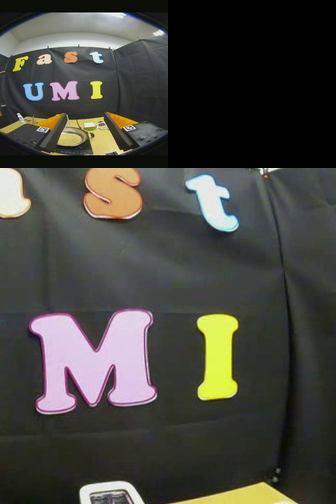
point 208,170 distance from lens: 116.0cm
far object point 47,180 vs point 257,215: point 257,215
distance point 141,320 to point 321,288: 68.2cm
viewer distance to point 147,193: 104.5cm
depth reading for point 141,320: 98.9cm
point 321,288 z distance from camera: 112.7cm
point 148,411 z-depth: 98.5cm
